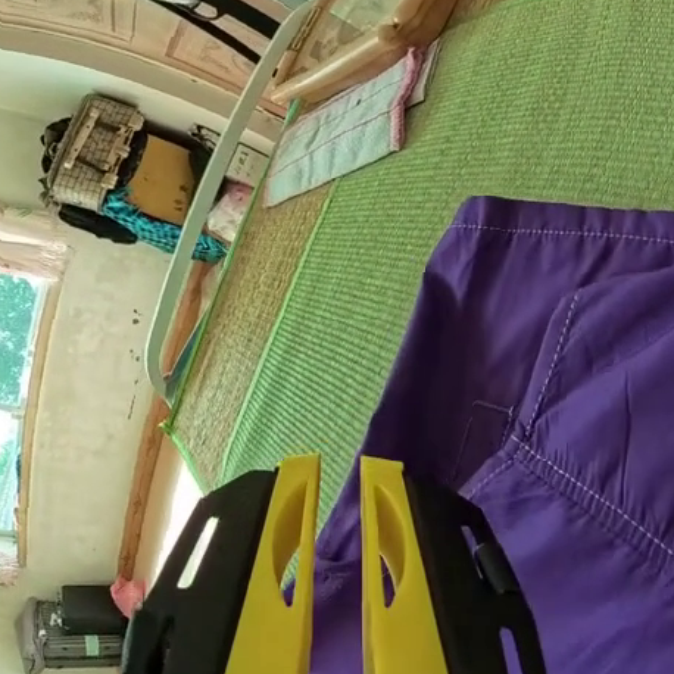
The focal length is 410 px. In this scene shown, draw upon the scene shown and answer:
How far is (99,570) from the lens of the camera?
2646mm

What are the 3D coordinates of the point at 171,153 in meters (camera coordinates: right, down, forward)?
(-0.815, -0.978, 1.991)

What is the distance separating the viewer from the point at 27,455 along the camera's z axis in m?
2.301

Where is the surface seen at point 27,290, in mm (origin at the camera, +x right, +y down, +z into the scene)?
(-1970, -442, 2293)

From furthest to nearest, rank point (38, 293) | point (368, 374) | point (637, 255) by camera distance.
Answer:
point (38, 293), point (368, 374), point (637, 255)

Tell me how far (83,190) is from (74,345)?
3.610 ft

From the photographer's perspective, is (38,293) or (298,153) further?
(38,293)

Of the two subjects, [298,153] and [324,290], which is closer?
[324,290]

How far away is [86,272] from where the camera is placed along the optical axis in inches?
93.41

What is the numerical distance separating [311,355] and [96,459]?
2.822 m

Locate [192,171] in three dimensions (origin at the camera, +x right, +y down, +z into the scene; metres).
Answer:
(-0.719, -0.882, 2.039)

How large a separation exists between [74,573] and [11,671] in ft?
3.394

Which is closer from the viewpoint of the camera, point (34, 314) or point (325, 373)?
point (325, 373)

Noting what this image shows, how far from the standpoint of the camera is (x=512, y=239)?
27.8 centimetres

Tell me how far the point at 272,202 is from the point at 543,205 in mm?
509

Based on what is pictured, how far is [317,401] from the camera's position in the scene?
41.9 centimetres

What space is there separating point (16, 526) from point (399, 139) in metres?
3.381

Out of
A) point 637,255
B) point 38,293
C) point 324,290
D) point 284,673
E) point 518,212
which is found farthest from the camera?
point 38,293

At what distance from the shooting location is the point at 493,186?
0.330 m

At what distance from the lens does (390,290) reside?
386 mm

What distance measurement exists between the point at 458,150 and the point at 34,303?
2.844 meters

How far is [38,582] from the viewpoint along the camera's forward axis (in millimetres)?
2371

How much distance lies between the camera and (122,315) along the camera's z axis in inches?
100.27
